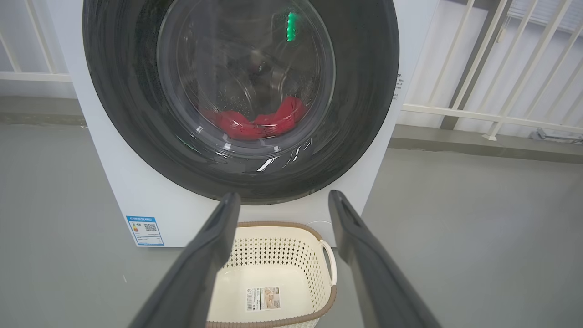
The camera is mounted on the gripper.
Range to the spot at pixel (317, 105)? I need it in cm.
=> 43.6 centimeters
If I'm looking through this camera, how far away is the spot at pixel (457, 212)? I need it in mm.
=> 913 millimeters
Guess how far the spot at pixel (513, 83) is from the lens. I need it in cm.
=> 134.7 centimeters
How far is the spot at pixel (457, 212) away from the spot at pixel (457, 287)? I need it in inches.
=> 15.7 inches
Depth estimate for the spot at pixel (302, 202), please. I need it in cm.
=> 54.5 centimeters
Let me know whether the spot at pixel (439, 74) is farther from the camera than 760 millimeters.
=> yes
